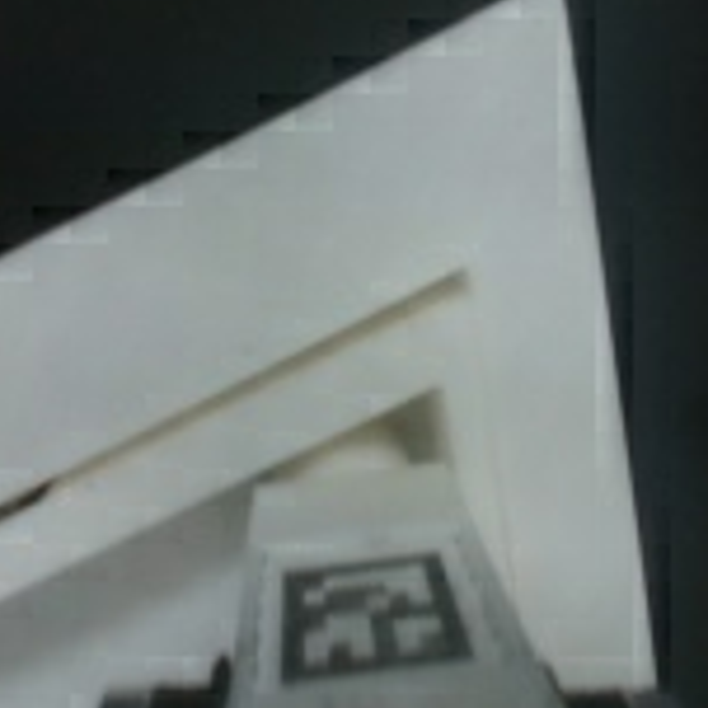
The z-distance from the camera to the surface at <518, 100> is 112 millimeters.
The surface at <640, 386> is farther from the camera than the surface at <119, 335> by 34 millimeters.
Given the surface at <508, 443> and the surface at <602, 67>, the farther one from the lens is the surface at <602, 67>.
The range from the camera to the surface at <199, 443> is 114 millimeters.
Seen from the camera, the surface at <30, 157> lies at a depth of 135 millimeters.
